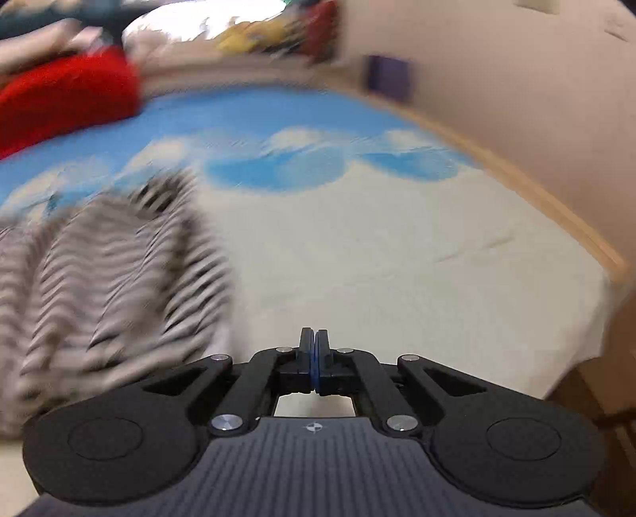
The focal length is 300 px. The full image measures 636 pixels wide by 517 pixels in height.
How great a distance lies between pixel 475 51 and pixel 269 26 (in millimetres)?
963

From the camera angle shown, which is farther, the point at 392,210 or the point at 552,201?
the point at 552,201

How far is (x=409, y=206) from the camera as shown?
0.43m

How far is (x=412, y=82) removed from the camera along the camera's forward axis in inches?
46.58

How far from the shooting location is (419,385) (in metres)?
0.07

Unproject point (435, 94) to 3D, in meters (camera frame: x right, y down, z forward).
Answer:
(0.540, -0.780, 1.103)

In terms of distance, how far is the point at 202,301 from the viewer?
23.3 cm

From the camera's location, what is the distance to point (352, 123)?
2.474 ft

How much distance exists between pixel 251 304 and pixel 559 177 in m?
1.10

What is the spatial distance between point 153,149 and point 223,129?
17.9 centimetres

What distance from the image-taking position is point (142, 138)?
1.940 ft

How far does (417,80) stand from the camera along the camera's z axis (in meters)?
1.15

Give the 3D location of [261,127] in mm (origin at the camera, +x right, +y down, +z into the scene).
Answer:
(-131, -339, 655)

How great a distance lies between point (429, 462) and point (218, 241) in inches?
12.33

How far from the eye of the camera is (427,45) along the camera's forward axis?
1015 mm

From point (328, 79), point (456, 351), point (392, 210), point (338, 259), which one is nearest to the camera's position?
point (456, 351)

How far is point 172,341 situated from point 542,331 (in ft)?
1.22

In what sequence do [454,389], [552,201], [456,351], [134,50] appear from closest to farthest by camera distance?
[454,389]
[456,351]
[552,201]
[134,50]

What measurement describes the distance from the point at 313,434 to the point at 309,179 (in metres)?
0.44

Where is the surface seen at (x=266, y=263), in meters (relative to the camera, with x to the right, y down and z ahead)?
(-0.051, -0.004, 0.303)

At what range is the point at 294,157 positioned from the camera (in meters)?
0.52

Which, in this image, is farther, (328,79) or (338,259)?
(328,79)

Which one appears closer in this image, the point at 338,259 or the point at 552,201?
the point at 338,259
